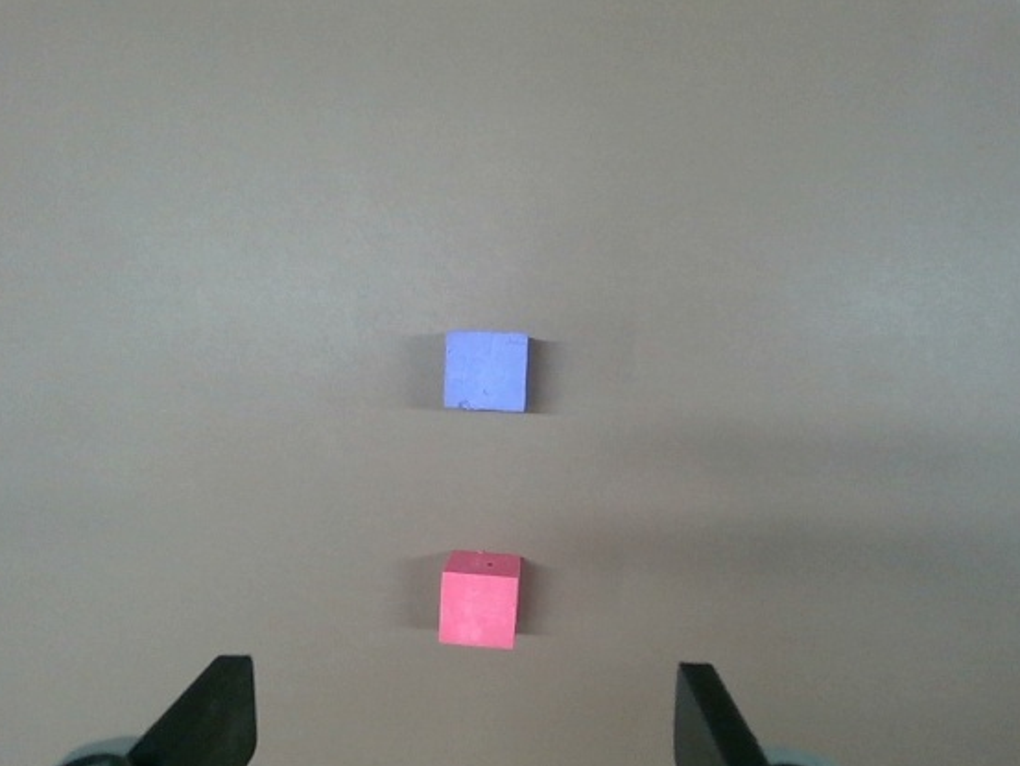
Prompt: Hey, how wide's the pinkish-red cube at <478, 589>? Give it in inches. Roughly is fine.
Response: 2 inches

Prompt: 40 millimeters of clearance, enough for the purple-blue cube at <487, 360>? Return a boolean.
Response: false

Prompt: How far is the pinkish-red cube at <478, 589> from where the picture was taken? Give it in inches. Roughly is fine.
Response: 22 inches

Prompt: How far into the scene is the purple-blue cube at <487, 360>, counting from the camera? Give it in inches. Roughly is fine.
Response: 21 inches

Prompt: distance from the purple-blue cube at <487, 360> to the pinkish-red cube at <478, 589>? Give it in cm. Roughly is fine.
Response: 18 centimeters

